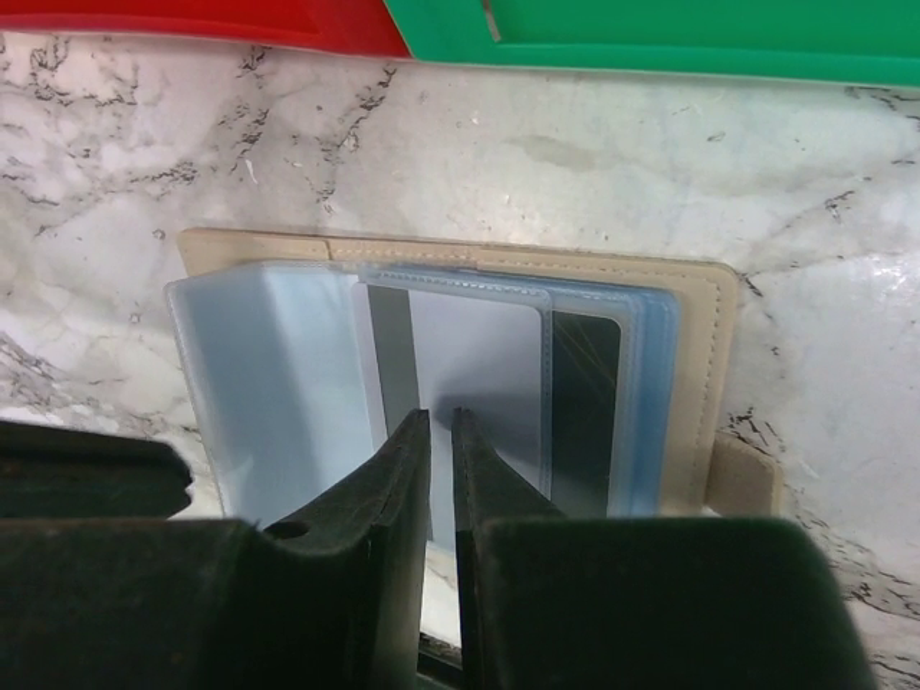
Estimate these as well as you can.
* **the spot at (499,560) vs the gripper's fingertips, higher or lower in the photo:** lower
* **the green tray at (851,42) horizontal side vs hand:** right
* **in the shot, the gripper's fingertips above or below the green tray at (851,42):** below
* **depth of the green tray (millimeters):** 67
